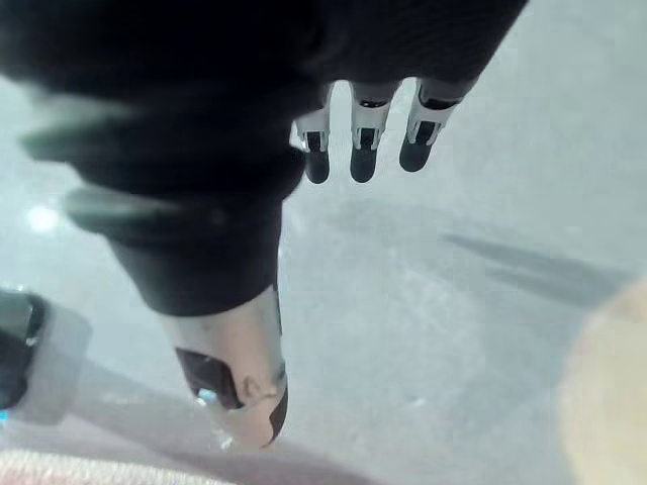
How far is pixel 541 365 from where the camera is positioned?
18.4cm

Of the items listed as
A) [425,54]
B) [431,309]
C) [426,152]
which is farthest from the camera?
[431,309]

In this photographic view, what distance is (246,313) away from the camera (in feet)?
0.214

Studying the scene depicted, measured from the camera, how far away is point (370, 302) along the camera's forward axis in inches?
7.34

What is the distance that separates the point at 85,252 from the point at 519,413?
276 millimetres

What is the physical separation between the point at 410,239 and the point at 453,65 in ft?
0.433

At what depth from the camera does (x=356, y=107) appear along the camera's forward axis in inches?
4.92

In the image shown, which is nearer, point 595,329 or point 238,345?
point 238,345

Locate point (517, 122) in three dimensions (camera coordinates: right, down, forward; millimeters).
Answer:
(142, -93, 214)

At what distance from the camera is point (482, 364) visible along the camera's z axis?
183 millimetres

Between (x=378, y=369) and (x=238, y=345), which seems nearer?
(x=238, y=345)

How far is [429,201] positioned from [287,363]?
136 millimetres

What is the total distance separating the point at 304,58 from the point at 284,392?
82 mm

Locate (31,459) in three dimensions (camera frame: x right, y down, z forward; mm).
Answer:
(-155, 112, 162)

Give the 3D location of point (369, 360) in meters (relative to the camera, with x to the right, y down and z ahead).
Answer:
(0.032, 0.062, 0.180)

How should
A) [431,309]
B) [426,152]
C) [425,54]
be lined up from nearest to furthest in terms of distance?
[425,54]
[426,152]
[431,309]

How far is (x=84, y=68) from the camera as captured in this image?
4.0 centimetres

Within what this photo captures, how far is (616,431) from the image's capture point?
179mm

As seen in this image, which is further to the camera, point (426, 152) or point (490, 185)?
point (490, 185)

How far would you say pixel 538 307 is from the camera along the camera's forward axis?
0.191 m

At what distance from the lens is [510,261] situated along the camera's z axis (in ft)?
0.642

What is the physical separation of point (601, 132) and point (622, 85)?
0.051m

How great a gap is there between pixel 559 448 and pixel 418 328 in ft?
0.349
